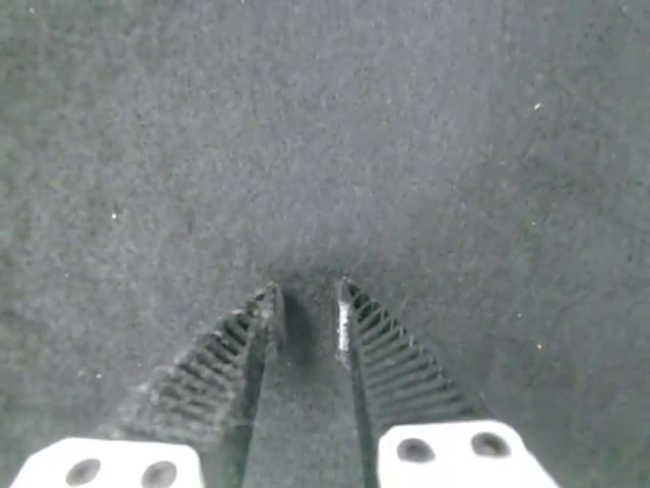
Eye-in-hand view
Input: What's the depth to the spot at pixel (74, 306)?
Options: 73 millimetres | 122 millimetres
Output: 122 millimetres
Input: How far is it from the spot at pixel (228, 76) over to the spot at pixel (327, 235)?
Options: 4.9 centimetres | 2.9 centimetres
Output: 4.9 centimetres
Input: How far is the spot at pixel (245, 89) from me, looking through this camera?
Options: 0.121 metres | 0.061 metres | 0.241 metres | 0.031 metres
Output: 0.121 metres
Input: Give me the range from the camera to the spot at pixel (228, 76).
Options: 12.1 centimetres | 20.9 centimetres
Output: 12.1 centimetres
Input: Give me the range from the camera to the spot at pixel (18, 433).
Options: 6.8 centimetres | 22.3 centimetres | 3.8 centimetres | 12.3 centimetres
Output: 12.3 centimetres
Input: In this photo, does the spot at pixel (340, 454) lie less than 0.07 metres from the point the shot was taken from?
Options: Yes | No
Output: No
